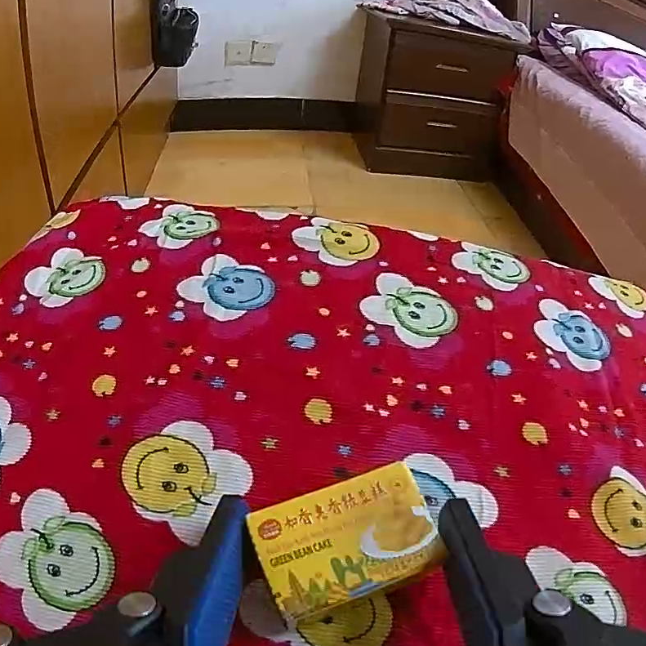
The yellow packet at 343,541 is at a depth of 11 cm.
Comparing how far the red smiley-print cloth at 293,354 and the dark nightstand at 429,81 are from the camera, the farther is the dark nightstand.
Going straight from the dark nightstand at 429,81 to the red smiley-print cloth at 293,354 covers 142 cm.
